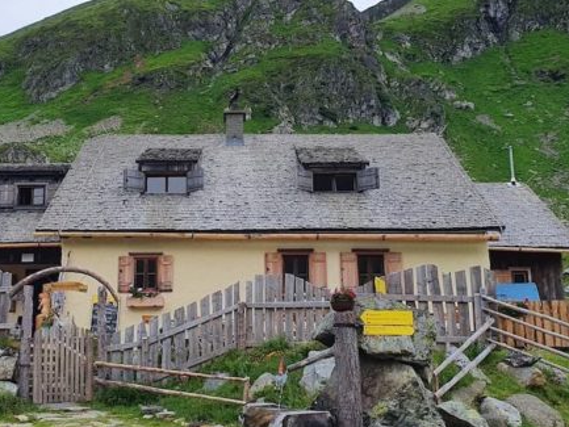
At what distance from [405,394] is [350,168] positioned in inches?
608

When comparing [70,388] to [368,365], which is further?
[70,388]

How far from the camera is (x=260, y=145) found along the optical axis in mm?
29054

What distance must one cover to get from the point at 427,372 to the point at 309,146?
693 inches

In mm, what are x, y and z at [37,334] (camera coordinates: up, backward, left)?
(-2433, -14140, 4991)

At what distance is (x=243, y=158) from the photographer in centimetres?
2759

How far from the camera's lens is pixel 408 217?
23.5 meters

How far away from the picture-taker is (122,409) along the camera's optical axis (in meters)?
14.0

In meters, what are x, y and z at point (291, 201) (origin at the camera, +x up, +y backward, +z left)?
(0.43, -24.22, -0.18)

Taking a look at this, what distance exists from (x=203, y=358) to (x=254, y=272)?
7.62m

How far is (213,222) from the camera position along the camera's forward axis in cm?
2265

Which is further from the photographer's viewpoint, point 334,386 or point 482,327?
point 482,327

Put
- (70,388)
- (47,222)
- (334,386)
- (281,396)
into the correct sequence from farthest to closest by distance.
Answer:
(47,222), (70,388), (281,396), (334,386)

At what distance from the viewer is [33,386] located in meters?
14.0

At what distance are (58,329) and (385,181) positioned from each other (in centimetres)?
1467

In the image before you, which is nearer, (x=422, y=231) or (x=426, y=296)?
(x=426, y=296)

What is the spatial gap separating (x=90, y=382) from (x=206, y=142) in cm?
1583

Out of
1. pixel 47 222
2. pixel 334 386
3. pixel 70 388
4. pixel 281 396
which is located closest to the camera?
pixel 334 386

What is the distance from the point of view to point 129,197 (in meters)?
24.0

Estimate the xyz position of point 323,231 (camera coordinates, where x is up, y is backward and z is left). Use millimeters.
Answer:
(-541, -22488, -1180)

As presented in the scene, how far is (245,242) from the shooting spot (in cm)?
2268

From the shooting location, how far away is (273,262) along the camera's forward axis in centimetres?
2273

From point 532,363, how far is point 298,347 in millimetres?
4400
